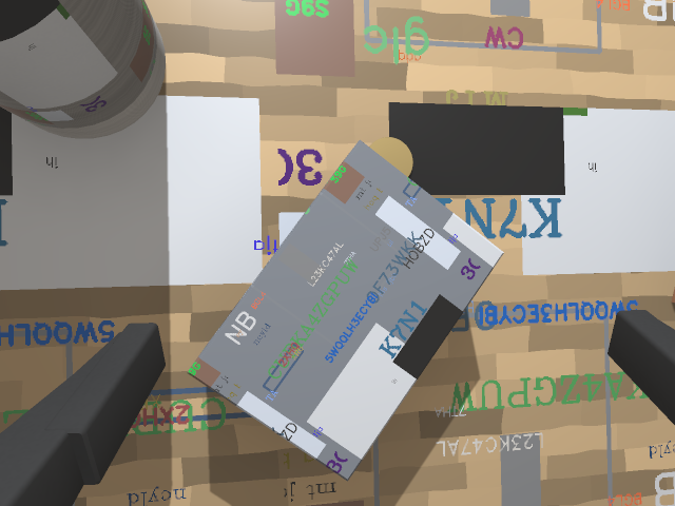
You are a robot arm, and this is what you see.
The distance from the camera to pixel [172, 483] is 18.3 cm.
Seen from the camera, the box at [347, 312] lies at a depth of 15.1 cm.
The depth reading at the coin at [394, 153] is 19.5 cm.
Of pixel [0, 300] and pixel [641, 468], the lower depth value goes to pixel [0, 300].
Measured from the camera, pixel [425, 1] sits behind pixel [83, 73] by 6.8 cm.
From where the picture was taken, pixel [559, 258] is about 20.8 cm away.
